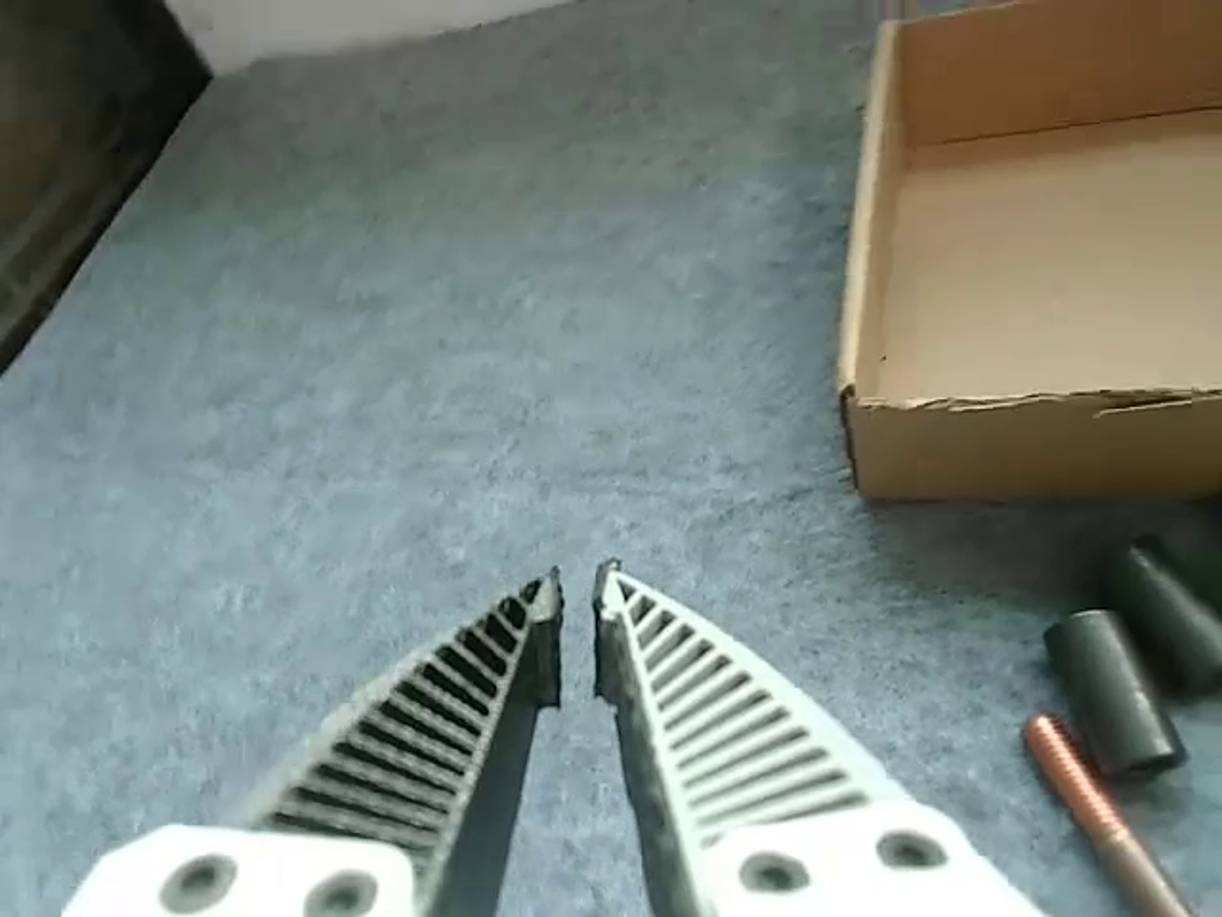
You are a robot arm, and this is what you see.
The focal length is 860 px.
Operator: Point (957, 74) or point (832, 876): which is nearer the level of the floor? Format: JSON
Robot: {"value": "point (957, 74)"}
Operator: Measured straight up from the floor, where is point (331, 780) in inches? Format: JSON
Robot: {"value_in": 5.9}
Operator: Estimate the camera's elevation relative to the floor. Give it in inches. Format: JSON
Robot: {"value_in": 8.9}
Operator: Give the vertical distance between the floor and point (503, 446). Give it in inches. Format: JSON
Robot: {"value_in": 0.0}
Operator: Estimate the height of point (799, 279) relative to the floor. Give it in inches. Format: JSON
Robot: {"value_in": 0.0}
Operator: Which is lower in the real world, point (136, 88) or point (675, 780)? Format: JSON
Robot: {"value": "point (136, 88)"}
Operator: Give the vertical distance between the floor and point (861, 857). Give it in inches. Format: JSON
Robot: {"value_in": 5.6}
